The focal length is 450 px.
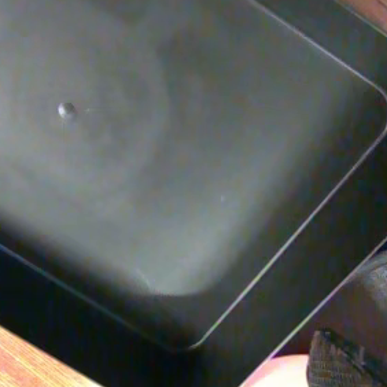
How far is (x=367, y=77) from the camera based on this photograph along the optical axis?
203mm

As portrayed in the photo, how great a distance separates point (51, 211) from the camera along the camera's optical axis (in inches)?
8.86

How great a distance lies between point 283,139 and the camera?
21.3cm

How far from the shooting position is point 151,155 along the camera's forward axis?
215mm

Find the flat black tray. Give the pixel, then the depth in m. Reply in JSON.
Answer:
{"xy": [94, 143], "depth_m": 0.214}

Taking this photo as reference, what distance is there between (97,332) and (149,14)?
161 mm

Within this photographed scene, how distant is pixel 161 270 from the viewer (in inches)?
9.24

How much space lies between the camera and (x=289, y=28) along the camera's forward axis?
0.197m

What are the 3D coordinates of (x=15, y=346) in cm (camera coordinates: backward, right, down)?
(-25.5, -10.7, 9.2)

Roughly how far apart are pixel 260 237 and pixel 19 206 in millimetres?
124

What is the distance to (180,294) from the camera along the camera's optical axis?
0.239m

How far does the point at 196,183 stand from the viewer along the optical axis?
8.64 inches

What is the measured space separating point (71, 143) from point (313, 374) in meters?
0.157

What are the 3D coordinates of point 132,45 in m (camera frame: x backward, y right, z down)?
(-0.200, -0.028, -0.066)

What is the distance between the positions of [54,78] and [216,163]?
8.7 centimetres
